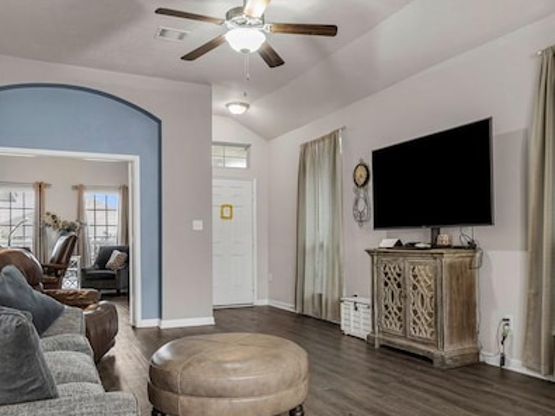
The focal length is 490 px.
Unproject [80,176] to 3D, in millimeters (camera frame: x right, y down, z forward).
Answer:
(-4056, -642, 10072)

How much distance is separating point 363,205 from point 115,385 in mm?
3391

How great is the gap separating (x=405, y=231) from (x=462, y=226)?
865 millimetres

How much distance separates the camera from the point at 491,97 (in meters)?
4.19

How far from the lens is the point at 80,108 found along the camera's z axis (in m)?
5.60

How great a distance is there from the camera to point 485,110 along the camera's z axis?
424 cm

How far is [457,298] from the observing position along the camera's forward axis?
4.08m

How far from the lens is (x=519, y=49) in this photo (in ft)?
13.0

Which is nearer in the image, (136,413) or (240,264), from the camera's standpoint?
(136,413)

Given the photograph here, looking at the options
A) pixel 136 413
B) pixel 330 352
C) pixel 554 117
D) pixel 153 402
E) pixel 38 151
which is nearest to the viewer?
pixel 136 413

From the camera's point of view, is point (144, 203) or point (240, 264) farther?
point (240, 264)

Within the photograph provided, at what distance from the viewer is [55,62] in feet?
17.5

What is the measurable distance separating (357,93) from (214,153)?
285 centimetres

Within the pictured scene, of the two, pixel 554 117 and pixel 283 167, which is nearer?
pixel 554 117

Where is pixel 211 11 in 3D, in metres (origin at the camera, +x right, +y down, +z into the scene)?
(-0.55, -1.63, 4.15)

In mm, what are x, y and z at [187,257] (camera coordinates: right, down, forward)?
(-1101, 614, 5933)

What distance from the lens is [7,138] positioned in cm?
524

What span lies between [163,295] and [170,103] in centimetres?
232

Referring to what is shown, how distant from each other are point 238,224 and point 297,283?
1.50 meters

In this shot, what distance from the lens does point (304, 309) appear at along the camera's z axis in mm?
6657

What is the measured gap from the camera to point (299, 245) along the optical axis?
6848mm

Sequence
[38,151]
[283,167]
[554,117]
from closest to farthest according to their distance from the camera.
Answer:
[554,117]
[38,151]
[283,167]

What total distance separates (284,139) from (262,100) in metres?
0.96
